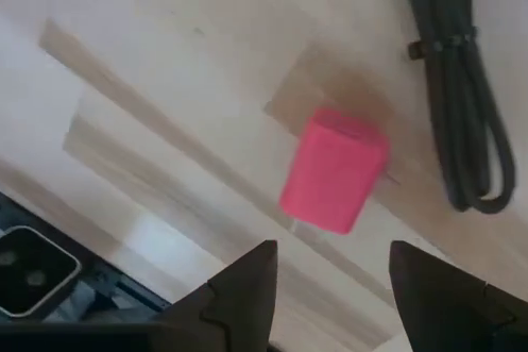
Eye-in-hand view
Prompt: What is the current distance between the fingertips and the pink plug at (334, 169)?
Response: Looks like 3 cm.

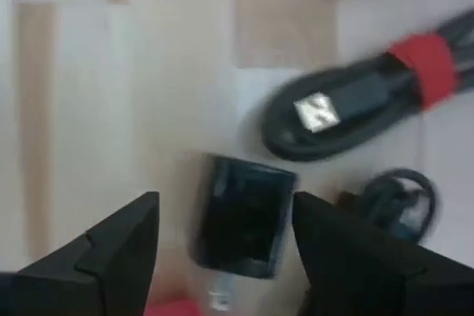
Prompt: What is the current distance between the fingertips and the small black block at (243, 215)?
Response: Looks like 3 cm.

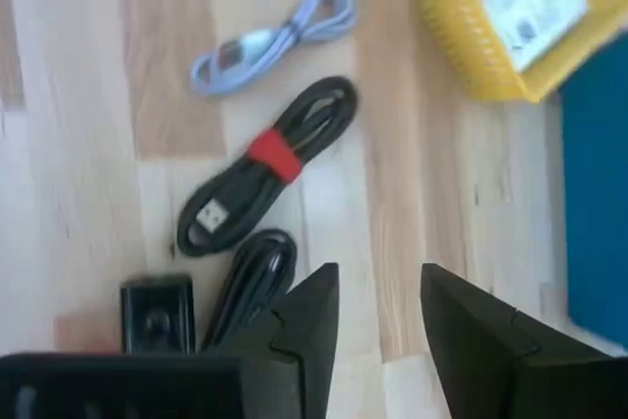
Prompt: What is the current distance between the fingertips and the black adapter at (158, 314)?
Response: Looks like 12 cm.

